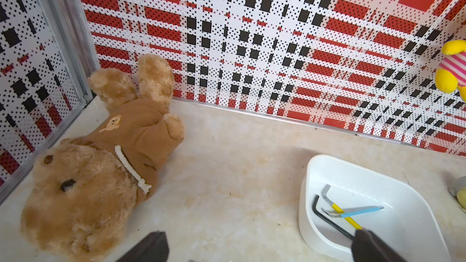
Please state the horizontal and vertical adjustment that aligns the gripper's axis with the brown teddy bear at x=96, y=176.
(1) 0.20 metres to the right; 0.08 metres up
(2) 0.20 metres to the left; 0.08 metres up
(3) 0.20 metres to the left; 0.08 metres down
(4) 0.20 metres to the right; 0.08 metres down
3
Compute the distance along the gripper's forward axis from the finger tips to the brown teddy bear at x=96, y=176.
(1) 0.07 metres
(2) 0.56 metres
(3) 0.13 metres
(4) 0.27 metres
3
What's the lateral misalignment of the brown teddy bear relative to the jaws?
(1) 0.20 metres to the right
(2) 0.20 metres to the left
2
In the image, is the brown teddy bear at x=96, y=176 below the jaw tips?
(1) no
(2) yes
1
